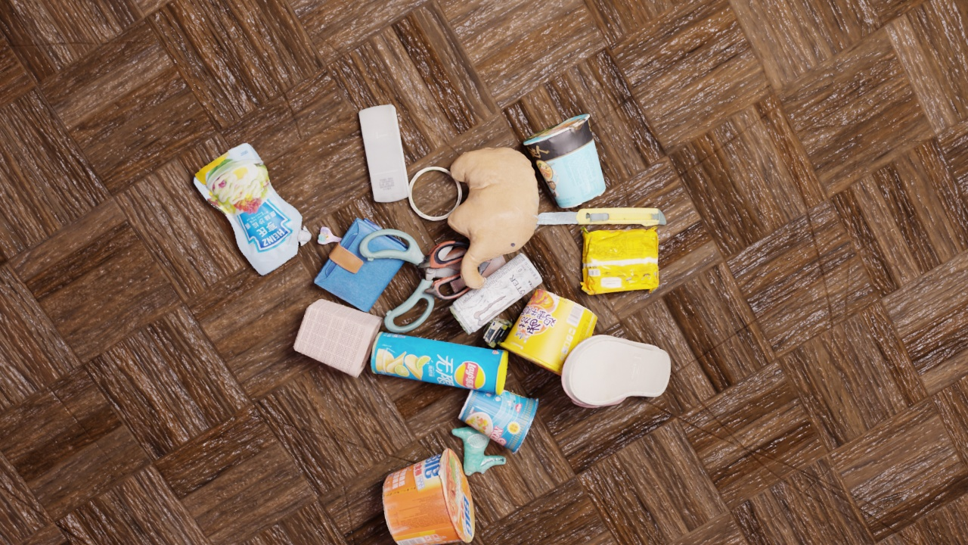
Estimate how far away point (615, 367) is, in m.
1.06
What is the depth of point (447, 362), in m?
1.07
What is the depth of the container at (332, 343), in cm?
111.0
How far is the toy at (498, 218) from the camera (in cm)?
106.4
